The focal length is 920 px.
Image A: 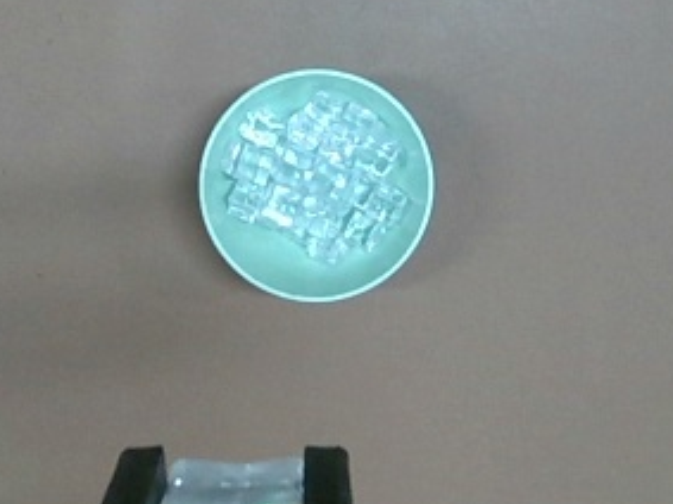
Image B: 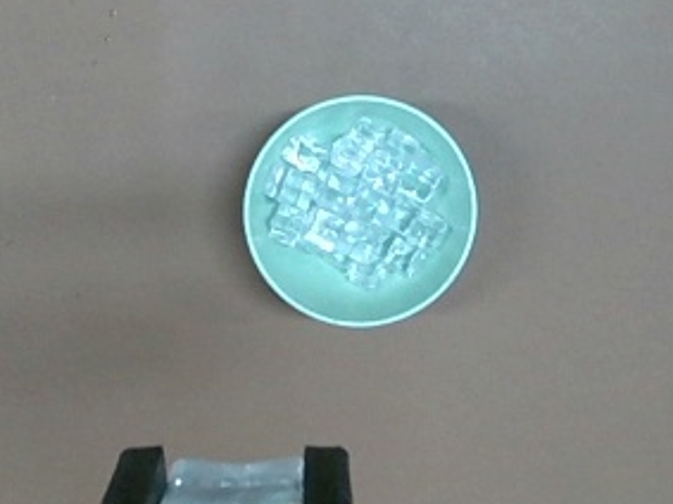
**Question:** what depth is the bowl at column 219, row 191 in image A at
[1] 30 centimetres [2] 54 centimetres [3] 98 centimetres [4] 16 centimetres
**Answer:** 2

